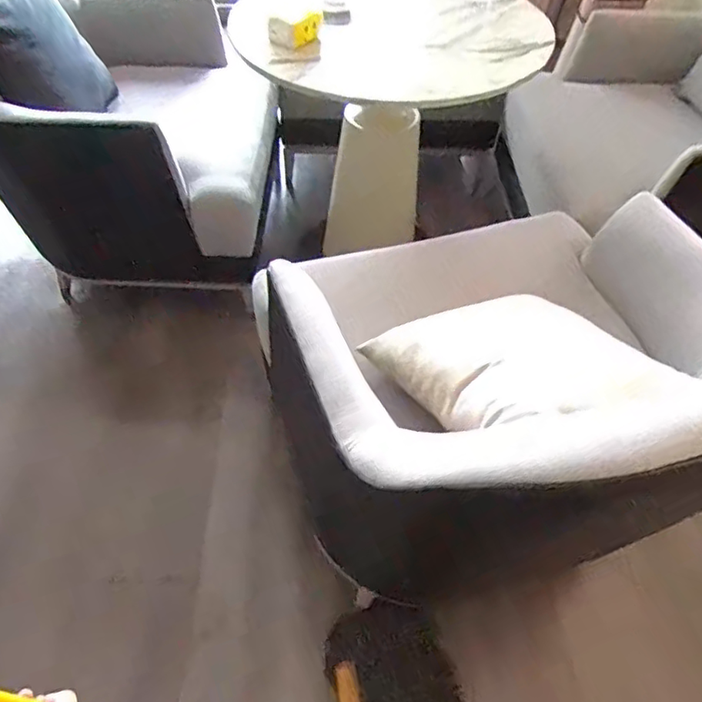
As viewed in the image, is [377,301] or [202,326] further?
[202,326]

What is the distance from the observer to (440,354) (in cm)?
92.5

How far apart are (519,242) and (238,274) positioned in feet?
2.617

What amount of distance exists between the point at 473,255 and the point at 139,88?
1385 mm

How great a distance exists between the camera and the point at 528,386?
800mm

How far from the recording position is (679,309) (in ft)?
4.061

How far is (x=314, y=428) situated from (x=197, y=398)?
40.7 centimetres

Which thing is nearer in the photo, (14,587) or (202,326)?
(14,587)

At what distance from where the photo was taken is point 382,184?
182.6 centimetres

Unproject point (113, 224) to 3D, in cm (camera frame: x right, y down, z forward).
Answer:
(-66.8, -35.6, 159.8)

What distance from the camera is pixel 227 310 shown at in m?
1.708

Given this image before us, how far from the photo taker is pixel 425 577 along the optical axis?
1.223 metres

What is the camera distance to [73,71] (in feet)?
5.064

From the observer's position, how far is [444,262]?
1.321 meters

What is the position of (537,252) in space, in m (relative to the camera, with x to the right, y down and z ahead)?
(0.418, -0.220, 1.326)

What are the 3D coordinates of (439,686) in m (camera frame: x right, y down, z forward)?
(0.169, 0.645, 1.101)

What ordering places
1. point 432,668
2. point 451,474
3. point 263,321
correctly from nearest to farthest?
point 451,474 < point 432,668 < point 263,321

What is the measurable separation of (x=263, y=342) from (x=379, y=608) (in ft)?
2.019

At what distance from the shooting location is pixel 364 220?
1.948m

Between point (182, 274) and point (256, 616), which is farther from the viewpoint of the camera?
point (182, 274)

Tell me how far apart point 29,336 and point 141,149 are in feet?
2.813

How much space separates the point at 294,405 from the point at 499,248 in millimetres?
647

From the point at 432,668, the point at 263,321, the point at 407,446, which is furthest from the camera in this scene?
the point at 263,321
